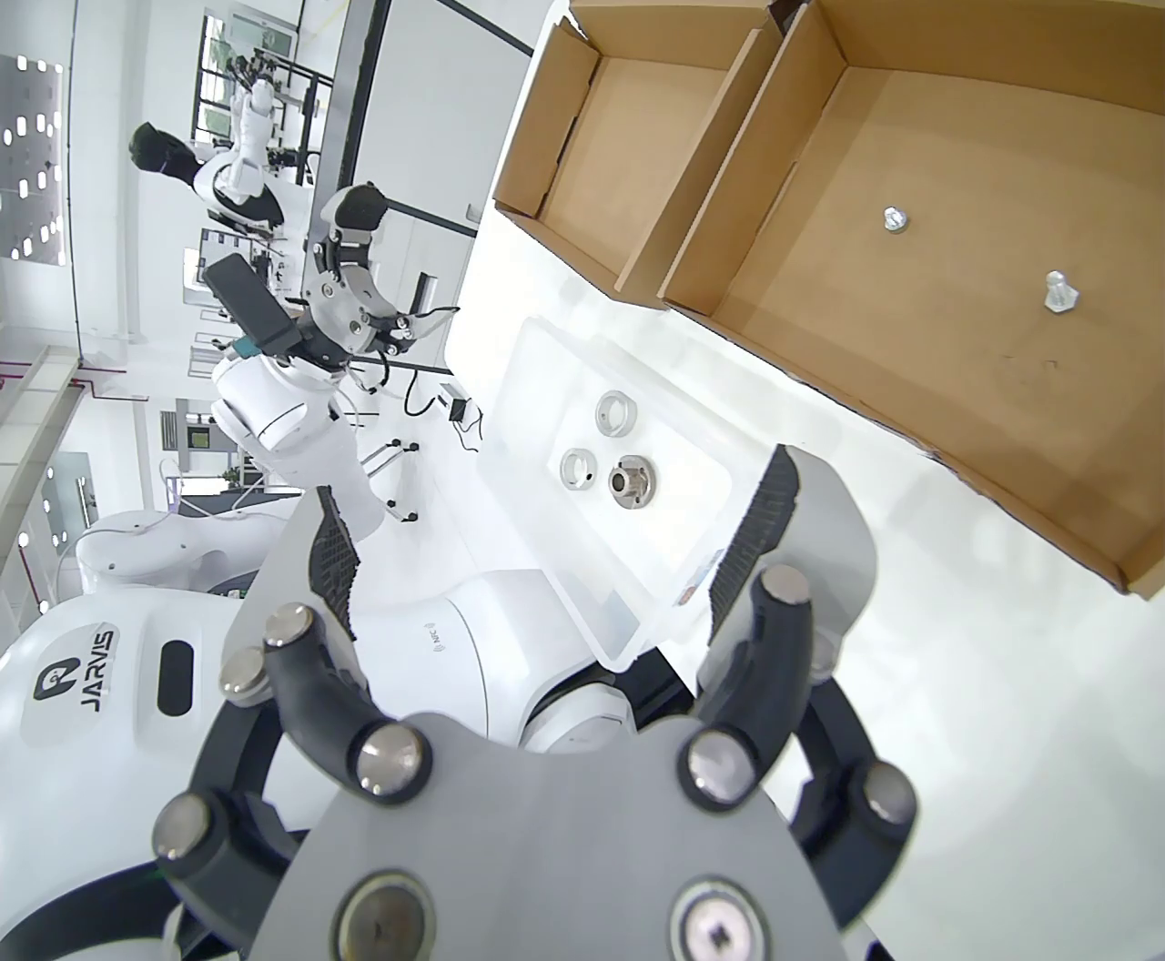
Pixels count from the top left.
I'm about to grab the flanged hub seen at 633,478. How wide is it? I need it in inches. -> 1.9 in
